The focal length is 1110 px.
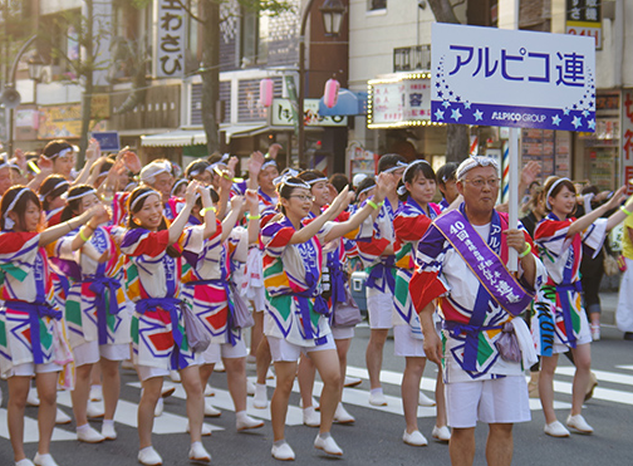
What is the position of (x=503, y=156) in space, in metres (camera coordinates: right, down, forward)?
(4.12, -1.69, 24.35)

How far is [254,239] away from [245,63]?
30423mm

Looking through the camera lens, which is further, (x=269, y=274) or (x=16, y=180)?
(x=16, y=180)

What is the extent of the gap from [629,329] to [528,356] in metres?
8.39

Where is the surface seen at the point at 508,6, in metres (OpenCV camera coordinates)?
(4.77, -5.63, 27.46)

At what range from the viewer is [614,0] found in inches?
928

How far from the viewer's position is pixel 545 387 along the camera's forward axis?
841 cm

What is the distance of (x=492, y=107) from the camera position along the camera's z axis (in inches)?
267

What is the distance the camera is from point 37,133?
53861mm

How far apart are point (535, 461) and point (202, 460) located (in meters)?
2.27

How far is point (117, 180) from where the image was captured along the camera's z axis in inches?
362

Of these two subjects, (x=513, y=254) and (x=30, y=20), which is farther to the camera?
(x=30, y=20)

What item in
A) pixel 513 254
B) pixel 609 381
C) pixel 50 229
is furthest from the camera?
pixel 609 381

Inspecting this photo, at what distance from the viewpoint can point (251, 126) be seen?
1435 inches

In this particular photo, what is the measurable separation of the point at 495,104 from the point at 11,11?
45.3m

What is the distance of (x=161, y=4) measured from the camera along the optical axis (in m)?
34.0

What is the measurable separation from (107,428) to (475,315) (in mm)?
3495

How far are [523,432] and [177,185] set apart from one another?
12.8ft

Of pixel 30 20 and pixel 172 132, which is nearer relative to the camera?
pixel 172 132

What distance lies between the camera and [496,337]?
6089 mm

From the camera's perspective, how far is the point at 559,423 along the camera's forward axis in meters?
8.41

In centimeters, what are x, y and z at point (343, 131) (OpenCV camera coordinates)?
(85, -319, 3468)

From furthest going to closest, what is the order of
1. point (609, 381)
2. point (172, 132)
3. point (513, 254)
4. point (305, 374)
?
point (172, 132), point (609, 381), point (305, 374), point (513, 254)
